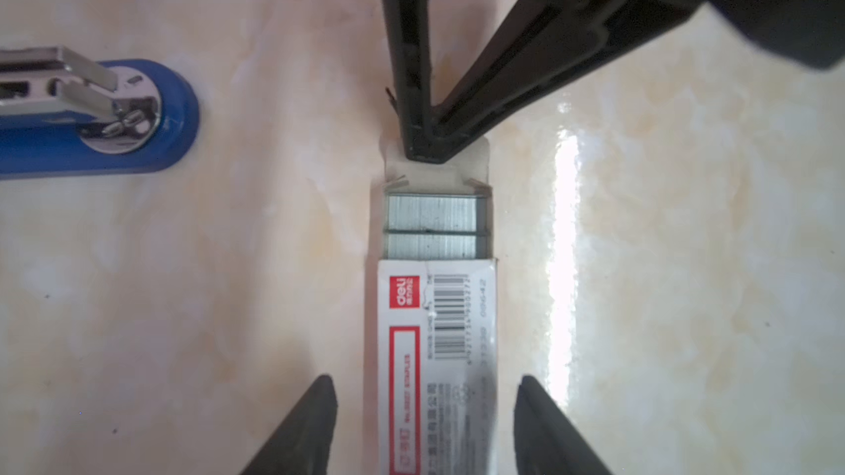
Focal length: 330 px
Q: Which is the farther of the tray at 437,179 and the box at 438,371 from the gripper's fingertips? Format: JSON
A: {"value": "tray"}
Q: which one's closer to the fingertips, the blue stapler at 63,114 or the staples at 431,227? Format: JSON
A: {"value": "staples"}
